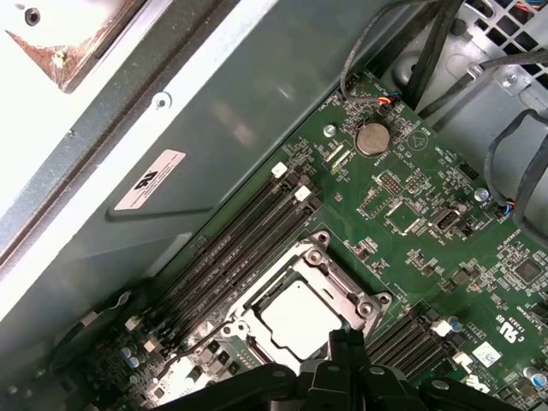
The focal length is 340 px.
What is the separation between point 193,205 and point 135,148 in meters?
0.108

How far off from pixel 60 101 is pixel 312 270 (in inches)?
9.46

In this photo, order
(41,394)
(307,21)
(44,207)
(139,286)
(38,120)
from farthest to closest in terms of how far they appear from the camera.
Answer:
(38,120) > (139,286) > (41,394) > (307,21) > (44,207)

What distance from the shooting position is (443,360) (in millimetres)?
203

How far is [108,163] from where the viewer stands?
3.27 inches

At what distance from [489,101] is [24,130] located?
13.77 inches

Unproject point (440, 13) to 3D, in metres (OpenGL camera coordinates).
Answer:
(0.102, 0.121, -0.204)

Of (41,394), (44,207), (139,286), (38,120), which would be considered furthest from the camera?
(38,120)

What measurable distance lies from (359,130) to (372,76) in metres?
0.036

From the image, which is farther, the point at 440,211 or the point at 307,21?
the point at 440,211

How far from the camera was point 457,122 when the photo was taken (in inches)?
8.51

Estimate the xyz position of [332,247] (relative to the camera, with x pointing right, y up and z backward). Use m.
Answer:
(0.039, -0.023, -0.220)

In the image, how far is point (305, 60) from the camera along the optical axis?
5.89 inches

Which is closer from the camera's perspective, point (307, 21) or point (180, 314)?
point (307, 21)

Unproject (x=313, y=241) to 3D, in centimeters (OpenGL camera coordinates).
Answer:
(2.7, -1.9, -21.9)

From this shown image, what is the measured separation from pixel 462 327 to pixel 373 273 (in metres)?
0.063

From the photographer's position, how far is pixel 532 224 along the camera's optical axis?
19.1cm

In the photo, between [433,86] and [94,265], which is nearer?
[94,265]

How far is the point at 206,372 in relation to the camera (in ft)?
0.784

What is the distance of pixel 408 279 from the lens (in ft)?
0.697

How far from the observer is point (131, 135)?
8.2 centimetres

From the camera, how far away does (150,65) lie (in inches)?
3.09

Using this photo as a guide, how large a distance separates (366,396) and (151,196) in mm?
105
